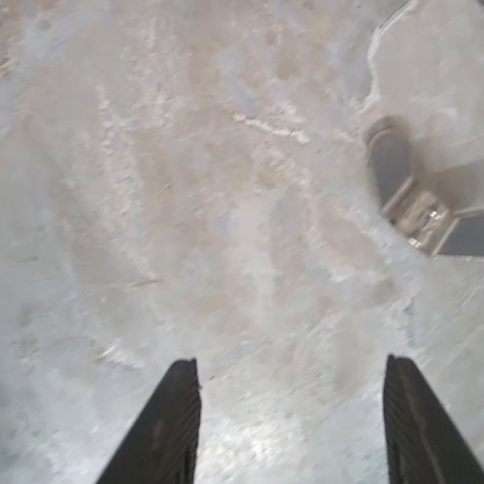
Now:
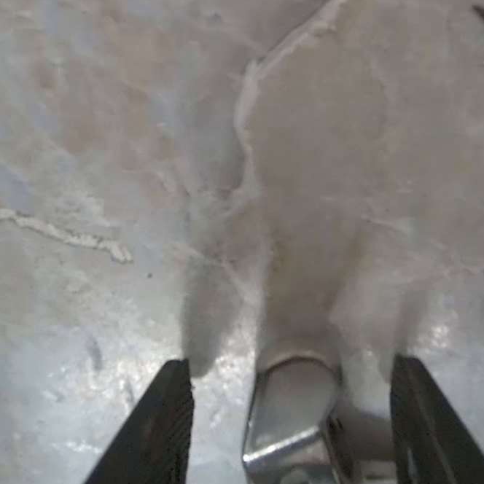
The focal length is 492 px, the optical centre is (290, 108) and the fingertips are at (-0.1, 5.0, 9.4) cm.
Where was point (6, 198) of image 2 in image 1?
[241, 108]
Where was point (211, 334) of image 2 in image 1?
[351, 187]
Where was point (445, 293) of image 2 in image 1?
[475, 150]
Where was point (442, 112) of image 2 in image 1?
[467, 50]
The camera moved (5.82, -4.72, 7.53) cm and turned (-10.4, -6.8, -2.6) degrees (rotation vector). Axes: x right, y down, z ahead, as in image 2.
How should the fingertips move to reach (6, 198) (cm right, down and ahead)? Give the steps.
In image 1: (241, 108)
Lens distortion: small
With the camera's turn undone = (241, 108) rotated by (10.4, 6.8, 2.6) degrees = (301, 17)
Shift in x = 301 - 6 = 295 px
Pixels from centre = 301 - 290 = 11 px
Depth = (focal length * move right - pixels from centre * move ahead) / shift = (492 * 5.82 - 11 * 7.53) / 295 = (2863.44 - 82.83) / 295 = 2780.61 / 295 = 9.4 cm
Right of the camera = (x - centre x) * depth / focal length = (6 - 290) * 9.4 / 492 = -5.4 cm
Down from the camera = (y - centre y) * depth / focal length = (198 - 108) * 9.4 / 492 = 1.7 cm
Offset = (right, down, depth) - fingertips = (-5.4, 1.7, 9.4) - (-0.1, 5.0, 9.4) = (-5.3, -3.3, 0.0) cm
Between the fingers? no
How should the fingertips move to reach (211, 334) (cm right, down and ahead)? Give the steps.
In image 1: (351, 187)
Lens distortion: small
With the camera's turn undone = (351, 187) rotated by (10.4, 6.8, 2.6) degrees = (409, 102)
Shift in y = 102 - 334 = -232 px
Pixels from centre = 102 - 108 = -6 px
Depth = (focal length * move down - pixels from centre * move ahead) / shift = (492 * (-4.72) - (-6) * 7.53) / (-232) = (-2322.24 - (-45.18)) / (-232) = -2277.06 / (-232) = 9.8 cm
Right of the camera ~ -1.5 cm
Down from the camera ~ 4.2 cm
Offset = (right, down, depth) - fingertips = (-1.5, 4.2, 9.8) - (-0.1, 5.0, 9.4) = (-1.4, -0.8, 0.4) cm
Between the fingers? maybe
